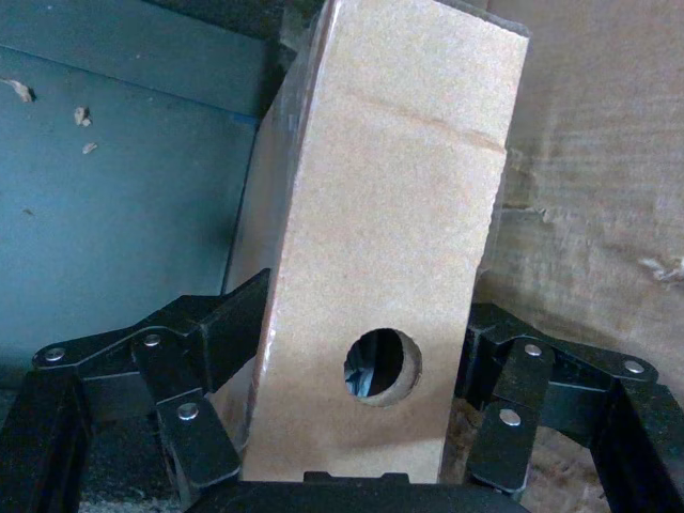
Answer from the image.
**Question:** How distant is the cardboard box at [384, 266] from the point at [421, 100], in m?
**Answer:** 0.043

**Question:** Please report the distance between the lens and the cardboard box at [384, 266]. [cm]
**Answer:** 12.1

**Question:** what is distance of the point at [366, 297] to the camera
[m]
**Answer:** 0.120

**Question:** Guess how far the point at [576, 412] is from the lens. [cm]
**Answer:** 11.1

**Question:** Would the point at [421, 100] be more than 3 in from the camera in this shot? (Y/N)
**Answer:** Y.

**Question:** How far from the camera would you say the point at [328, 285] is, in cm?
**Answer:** 11.7

